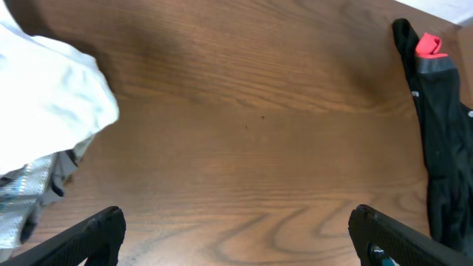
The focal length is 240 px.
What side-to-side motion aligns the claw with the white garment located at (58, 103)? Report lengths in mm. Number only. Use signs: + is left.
164
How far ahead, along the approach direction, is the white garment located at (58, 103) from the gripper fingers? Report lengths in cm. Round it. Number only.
14
